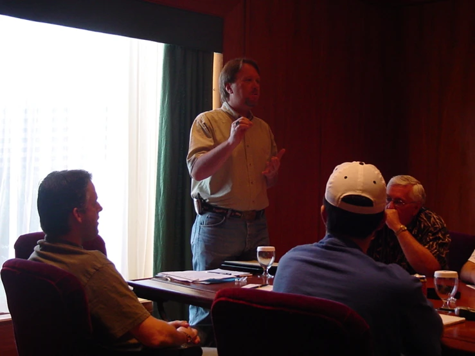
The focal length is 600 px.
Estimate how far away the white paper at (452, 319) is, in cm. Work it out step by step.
Opposite edges: (440, 316), (465, 320)
True span across the line of sight ~ 7.6 cm
Span in pixels = sqrt((465 - 440)**2 + (320 - 316)**2) = 25 px
Distance from the camera = focal length * true span / span in pixels = 600 * 7.6 / 25 = 182.4 cm
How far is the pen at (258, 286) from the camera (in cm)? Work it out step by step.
Opposite edges: (249, 288), (267, 284)
True span across the line of sight ~ 7.0 cm
Span in pixels = sqrt((267 - 249)**2 + (288 - 284)**2) = 18 px
Distance from the camera = focal length * true span / span in pixels = 600 * 7.0 / 18 = 233.3 cm
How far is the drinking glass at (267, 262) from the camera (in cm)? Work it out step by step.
Opposite edges: (266, 246), (266, 283)
True span across the line of sight ~ 15.1 cm
Span in pixels = 283 - 246 = 37 px
Distance from the camera = focal length * true span / span in pixels = 600 * 15.1 / 37 = 244.9 cm
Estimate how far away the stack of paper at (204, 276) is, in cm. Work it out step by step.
Opposite edges: (162, 277), (248, 272)
True span across the line of sight ~ 36.1 cm
Span in pixels = sqrt((248 - 162)**2 + (277 - 272)**2) = 86 px
Distance from the camera = focal length * true span / span in pixels = 600 * 36.1 / 86 = 251.9 cm
